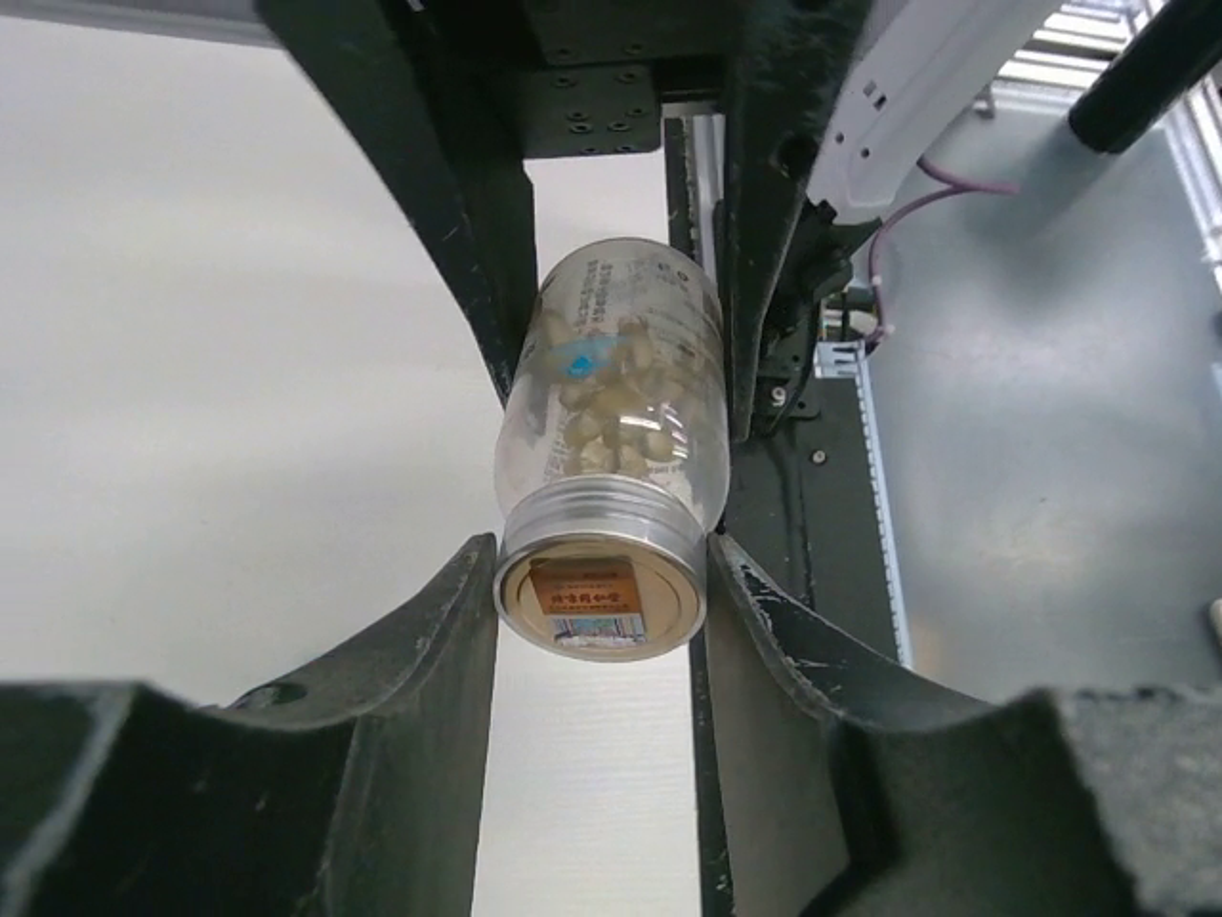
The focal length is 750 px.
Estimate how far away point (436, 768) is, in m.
0.091
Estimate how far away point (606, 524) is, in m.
0.130
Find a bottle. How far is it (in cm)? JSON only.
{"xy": [613, 447], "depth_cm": 14.4}
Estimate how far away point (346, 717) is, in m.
0.064
